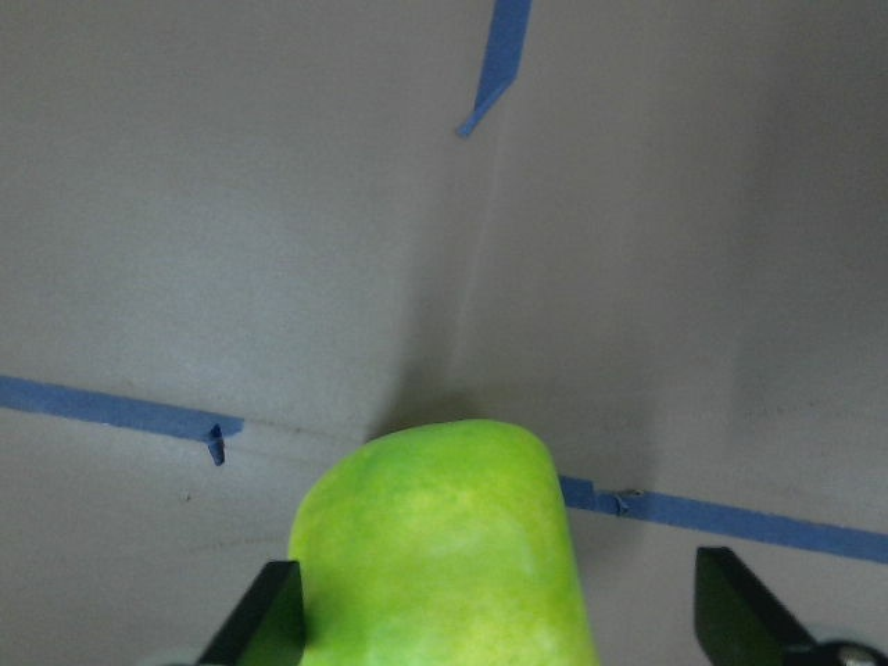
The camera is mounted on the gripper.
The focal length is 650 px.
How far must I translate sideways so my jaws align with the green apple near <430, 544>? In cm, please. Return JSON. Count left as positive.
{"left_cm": 1.5}
